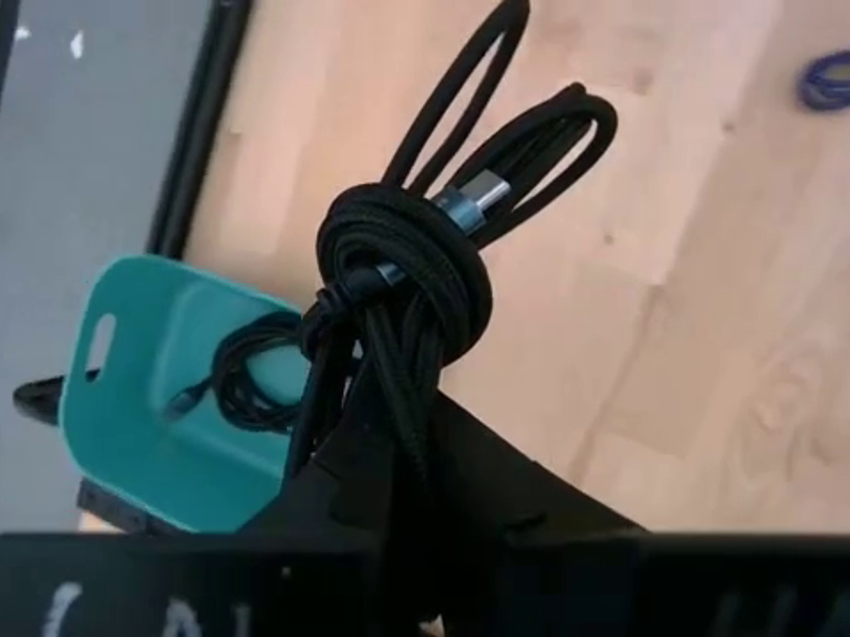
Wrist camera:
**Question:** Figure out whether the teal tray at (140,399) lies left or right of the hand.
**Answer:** Left, I think.

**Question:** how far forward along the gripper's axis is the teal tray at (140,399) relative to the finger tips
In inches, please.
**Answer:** 10.5 inches from the fingertips.

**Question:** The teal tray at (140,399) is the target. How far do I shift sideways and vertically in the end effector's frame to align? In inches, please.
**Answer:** Go 6.2 inches left and 5.2 inches down.

